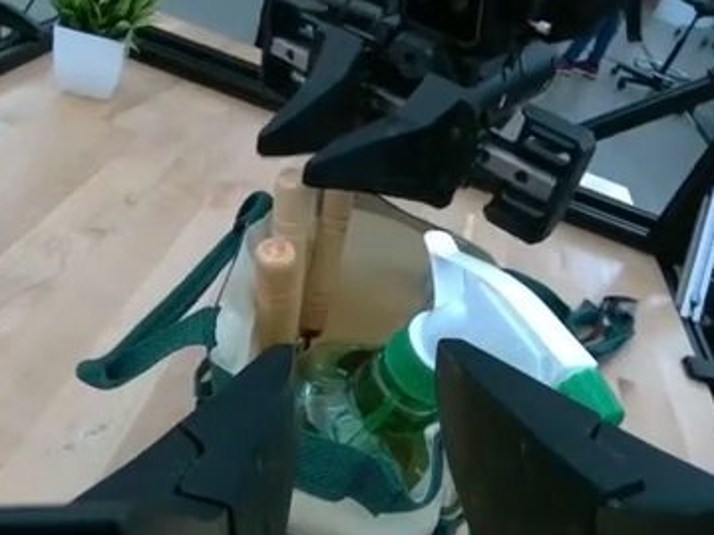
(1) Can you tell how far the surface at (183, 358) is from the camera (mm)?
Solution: 409mm
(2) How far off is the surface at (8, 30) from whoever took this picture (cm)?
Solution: 66cm
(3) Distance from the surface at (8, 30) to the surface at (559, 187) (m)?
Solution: 0.63m
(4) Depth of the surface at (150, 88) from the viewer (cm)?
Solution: 69cm
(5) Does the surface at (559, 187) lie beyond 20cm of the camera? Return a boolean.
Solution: true
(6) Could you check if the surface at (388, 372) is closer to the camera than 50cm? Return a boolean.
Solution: true
